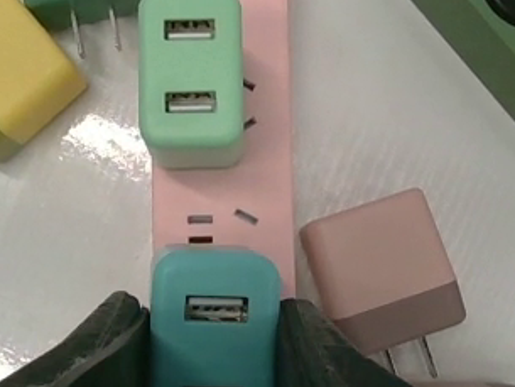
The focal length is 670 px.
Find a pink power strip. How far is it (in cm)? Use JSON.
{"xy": [215, 195], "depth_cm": 20.5}
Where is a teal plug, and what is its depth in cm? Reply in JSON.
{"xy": [215, 372], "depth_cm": 12.9}
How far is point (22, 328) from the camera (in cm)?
23.2
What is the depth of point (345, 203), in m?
0.233
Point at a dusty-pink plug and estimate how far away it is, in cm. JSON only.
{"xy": [382, 267], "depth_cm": 20.7}
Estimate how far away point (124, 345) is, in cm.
11.3
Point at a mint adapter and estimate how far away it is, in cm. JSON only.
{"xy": [193, 78], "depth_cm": 16.0}
